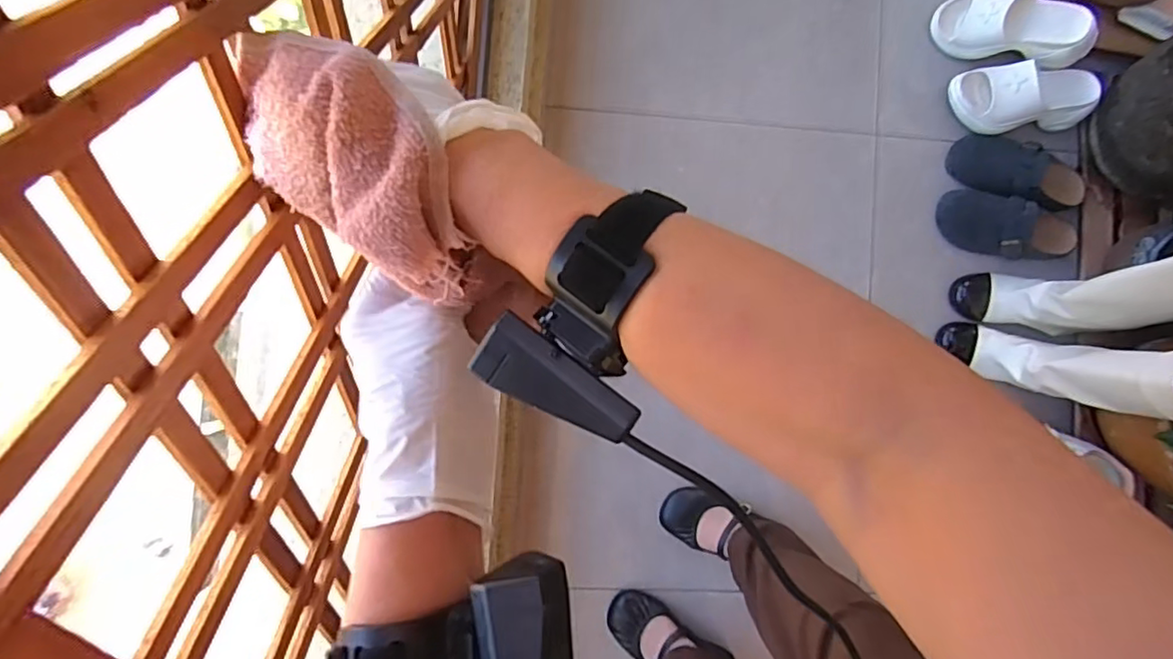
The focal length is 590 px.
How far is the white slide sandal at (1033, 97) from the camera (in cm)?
100.2
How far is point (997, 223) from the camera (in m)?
0.971
